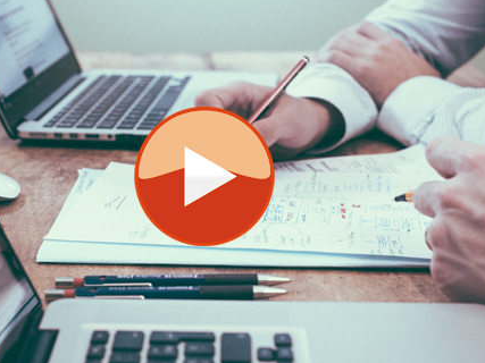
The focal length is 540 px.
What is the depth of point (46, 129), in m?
0.468
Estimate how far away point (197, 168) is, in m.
0.338
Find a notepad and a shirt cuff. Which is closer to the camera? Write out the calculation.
Notepad: at (279, 238), depth ≈ 33.0 cm
Shirt cuff: at (336, 96), depth ≈ 47.1 cm
Compare the depths: 33.0 < 47.1
Answer: notepad
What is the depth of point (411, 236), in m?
0.333
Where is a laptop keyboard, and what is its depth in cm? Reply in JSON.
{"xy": [119, 103], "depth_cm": 51.9}
